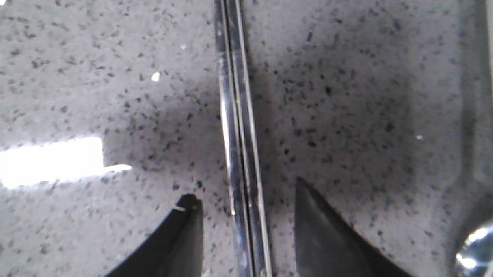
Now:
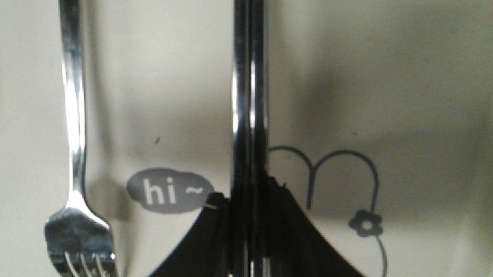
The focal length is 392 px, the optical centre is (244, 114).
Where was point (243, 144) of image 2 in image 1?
moved
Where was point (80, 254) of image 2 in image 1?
out of view
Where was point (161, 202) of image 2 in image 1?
out of view
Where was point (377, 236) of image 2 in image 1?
out of view
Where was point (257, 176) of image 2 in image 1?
moved
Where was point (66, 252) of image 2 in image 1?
out of view
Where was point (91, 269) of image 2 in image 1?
out of view
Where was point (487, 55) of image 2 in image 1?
out of view
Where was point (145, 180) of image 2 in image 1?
out of view
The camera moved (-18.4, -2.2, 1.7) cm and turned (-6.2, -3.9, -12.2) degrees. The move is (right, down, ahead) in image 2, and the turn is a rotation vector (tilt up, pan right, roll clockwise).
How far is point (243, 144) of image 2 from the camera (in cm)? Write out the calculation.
Match in image 1: it moved, so can't triangulate
Estimated depth ≈ 12.0 cm
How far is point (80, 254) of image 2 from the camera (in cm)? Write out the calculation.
Match in image 1: out of view, so can't triangulate
Estimated depth ≈ 13.6 cm
